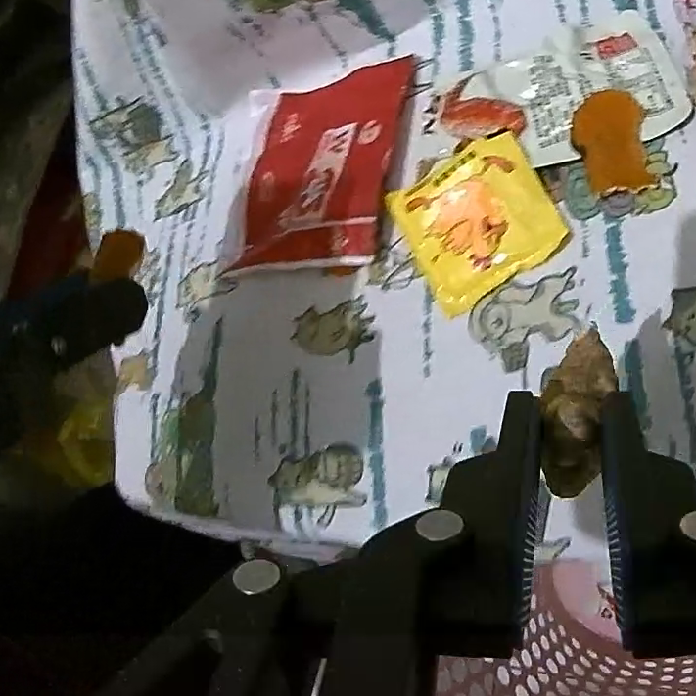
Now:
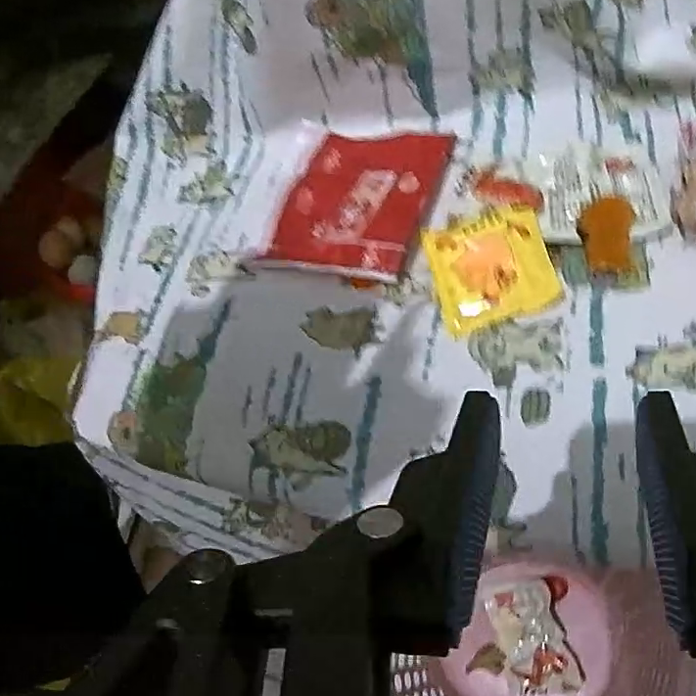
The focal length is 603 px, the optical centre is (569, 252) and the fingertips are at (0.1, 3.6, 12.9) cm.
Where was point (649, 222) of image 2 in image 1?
[663, 113]
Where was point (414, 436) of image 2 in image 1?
[429, 446]
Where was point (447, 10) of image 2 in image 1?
out of view
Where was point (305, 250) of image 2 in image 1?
[275, 245]
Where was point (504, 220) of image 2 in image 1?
[479, 156]
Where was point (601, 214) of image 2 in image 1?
[598, 119]
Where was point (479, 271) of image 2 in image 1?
[462, 228]
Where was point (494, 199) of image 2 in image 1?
[466, 129]
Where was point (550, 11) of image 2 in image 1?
out of view
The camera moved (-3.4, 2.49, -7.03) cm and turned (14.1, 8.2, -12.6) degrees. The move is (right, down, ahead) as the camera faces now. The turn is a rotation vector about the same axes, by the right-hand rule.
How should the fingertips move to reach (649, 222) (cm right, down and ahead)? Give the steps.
Same point in image 1: (663, 113)
Lens distortion: small
Corrected for the turn = (663, 113) rotated by (-14.1, -8.2, 12.6) degrees = (586, 277)
Shift in x = 586 - 649 = -63 px
Pixels from centre = 586 - 569 = 17 px
Depth = (focal length × move right - pixels from centre × move ahead) / shift = (603 × (-3.4) - 17 × (-7.03)) / (-63) = (-2050.2 - (-119.51)) / (-63) = -1930.69 / (-63) = 30.6 cm
Right of the camera = (x - centre x) × depth / focal length = (649 - 569) × 30.6 / 603 = 4.1 cm
Down from the camera = (y - centre y) × depth / focal length = (222 - 252) × 30.6 / 603 = -1.5 cm
Offset = (right, down, depth) - fingertips = (4.1, -1.5, 30.6) - (0.1, 3.6, 12.9) = (4.0, -5.1, 17.7) cm
Between the fingers? no
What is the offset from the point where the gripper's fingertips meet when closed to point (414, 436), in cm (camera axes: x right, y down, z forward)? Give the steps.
Same point in image 1: (429, 446)
Lens distortion: small
Corrected for the turn = (429, 446) rotated by (-14.1, -8.2, 12.6) degrees = (247, 589)
Shift in x = 247 - 414 = -167 px
Pixels from centre = 247 - 569 = -322 px
Depth = (focal length × move right - pixels from centre × move ahead) / shift = (603 × (-3.4) - (-322) × (-7.03)) / (-167) = (-2050.2 - 2263.66) / (-167) = -4313.86 / (-167) = 25.8 cm
Right of the camera ≈ -7.0 cm
Down from the camera ≈ 8.3 cm
Offset = (right, down, depth) - fingertips = (-7.0, 8.3, 25.8) - (0.1, 3.6, 12.9) = (-7.1, 4.7, 12.9) cm
Between the fingers? no
